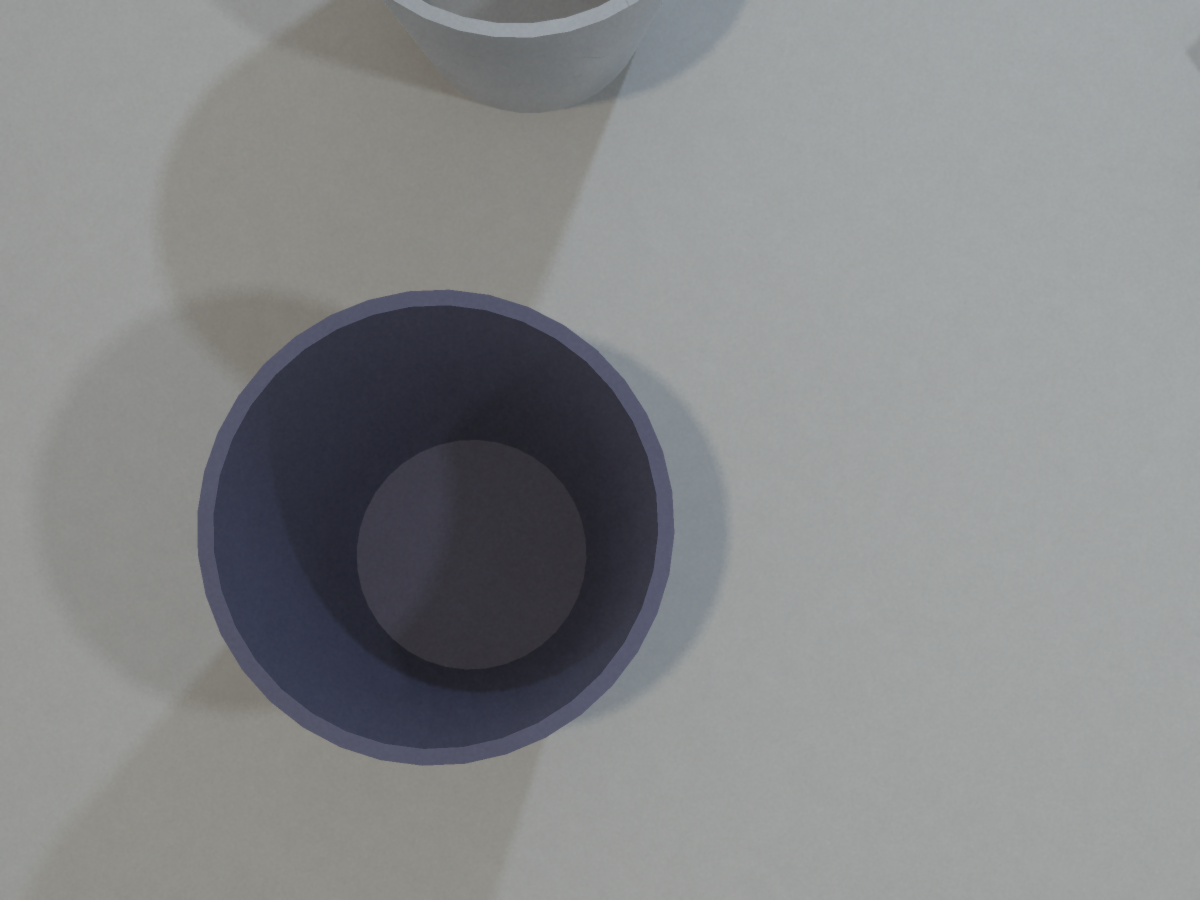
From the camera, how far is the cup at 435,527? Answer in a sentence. The distance from the camera to the cup at 435,527 comes out to 38.1 centimeters.
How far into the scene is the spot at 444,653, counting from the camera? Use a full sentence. From the viewpoint of this photo, the spot at 444,653 is 37.8 centimeters away.
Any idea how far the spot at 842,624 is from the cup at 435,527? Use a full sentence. The vector from the spot at 842,624 to the cup at 435,527 has a length of 10.2 centimeters.
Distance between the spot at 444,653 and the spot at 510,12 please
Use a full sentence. Measured in 3D, the distance from the spot at 444,653 to the spot at 510,12 is 16.2 centimeters.
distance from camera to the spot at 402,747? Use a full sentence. The picture puts the spot at 402,747 at a depth of 28.5 centimeters.
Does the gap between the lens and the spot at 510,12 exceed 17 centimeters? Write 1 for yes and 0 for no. 1
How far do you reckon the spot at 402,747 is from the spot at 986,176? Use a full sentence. The straight-line distance between the spot at 402,747 and the spot at 986,176 is 21.4 centimeters.
